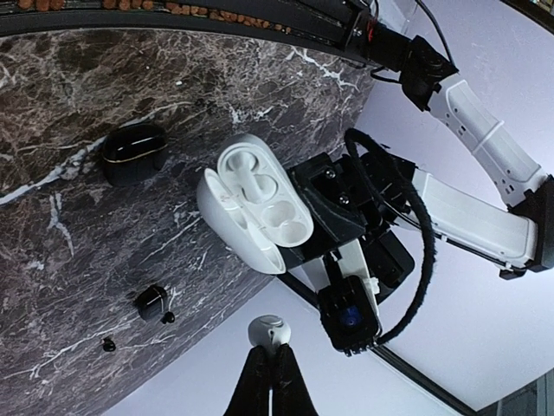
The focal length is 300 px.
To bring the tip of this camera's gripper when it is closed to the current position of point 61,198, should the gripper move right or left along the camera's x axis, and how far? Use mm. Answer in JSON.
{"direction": "left", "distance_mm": 149}

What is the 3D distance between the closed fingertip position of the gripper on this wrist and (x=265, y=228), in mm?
64

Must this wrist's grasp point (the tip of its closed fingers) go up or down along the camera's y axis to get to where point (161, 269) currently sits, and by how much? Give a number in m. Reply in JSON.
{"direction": "down", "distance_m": 0.024}

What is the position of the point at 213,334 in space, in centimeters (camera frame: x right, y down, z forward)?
(-15.2, 34.7, 75.8)

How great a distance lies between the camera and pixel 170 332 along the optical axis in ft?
1.667

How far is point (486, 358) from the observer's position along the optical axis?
662 millimetres

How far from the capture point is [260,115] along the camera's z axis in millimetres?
322

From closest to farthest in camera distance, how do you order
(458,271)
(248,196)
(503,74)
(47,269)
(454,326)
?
(248,196) → (47,269) → (503,74) → (458,271) → (454,326)

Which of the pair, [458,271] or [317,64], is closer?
[317,64]

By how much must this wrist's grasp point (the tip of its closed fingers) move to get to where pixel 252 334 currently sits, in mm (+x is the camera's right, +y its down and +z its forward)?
(-6, -8, 4)

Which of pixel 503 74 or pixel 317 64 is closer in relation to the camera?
pixel 317 64

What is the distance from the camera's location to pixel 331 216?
17.2cm

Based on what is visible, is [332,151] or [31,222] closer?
[31,222]

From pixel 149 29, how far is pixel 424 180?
28.9cm

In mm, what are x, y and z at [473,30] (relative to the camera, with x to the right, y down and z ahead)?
(436, -379, 450)

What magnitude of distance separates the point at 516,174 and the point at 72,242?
19.12 inches

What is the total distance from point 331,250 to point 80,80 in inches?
8.39

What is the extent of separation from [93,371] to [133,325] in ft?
0.353

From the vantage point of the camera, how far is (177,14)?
16.7 cm

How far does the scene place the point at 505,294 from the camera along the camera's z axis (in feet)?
1.918

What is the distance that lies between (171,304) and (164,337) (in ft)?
0.382

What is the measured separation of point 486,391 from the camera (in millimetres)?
684

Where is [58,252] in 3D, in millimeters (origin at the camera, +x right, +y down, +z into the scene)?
(-173, 36, 200)

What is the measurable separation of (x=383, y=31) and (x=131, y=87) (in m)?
0.383

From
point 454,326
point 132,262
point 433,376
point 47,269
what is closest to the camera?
point 47,269

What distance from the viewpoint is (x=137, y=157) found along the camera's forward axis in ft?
0.619

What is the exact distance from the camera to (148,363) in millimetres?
514
